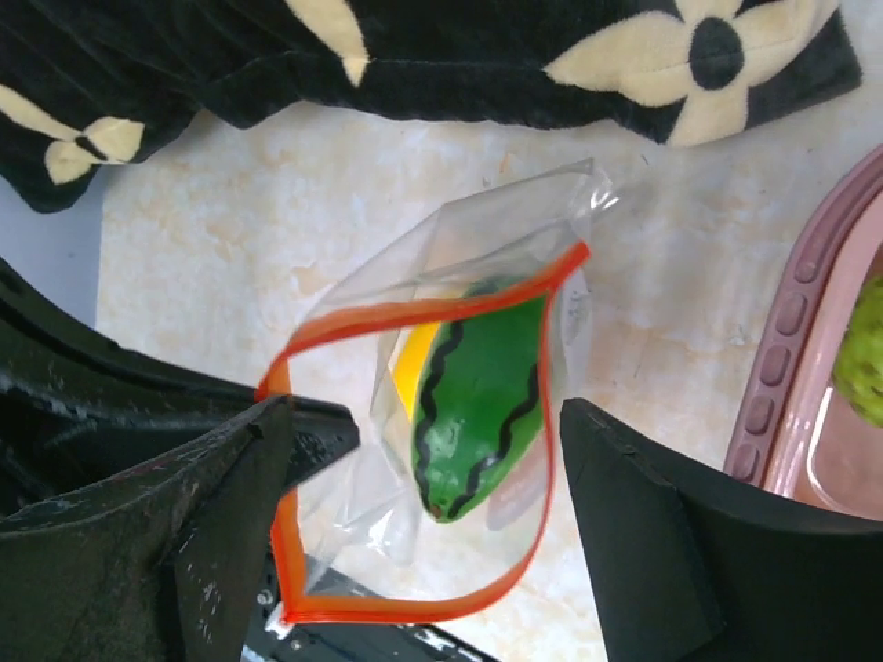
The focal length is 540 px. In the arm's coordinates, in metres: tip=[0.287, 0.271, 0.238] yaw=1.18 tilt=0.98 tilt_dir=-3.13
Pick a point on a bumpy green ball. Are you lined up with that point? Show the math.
Bumpy green ball: pixel (857, 375)
Spot straight below the gripper: (607, 369)
Gap right in the picture ≈ 0.119 m
Gap up in the picture ≈ 0.006 m
Picture right, in the arm's axes = (cos(yaw), sin(yaw)) = (cos(1.18), sin(1.18)) = (0.381, 0.925)
Picture up, in the arm's axes = (-sin(yaw), cos(yaw)) = (-0.925, 0.381)
Move = gap right × picture right + gap up × picture up = 0.119 × (0.381, 0.925) + 0.006 × (-0.925, 0.381) = (0.040, 0.112) m
Goal = tip + move = (0.287, 0.271) + (0.040, 0.112) = (0.327, 0.383) m
Distance to move = √(0.040² + 0.112²) = 0.119 m
Lined up (within 0.02 m)? 0.119 ≥ 0.02, so no
